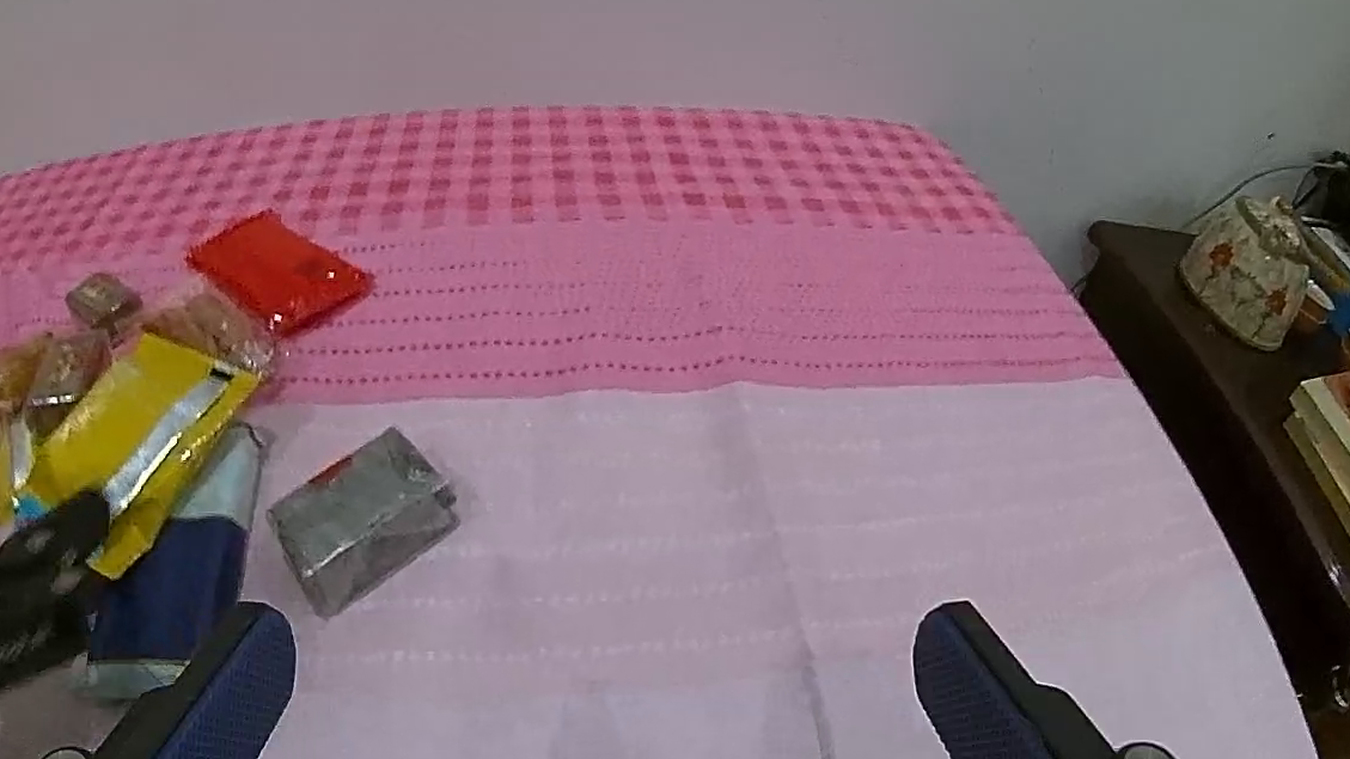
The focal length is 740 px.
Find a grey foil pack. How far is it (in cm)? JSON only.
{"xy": [364, 522], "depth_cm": 23.4}
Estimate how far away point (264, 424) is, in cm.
29.5
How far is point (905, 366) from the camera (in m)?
0.336
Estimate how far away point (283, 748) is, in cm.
20.1
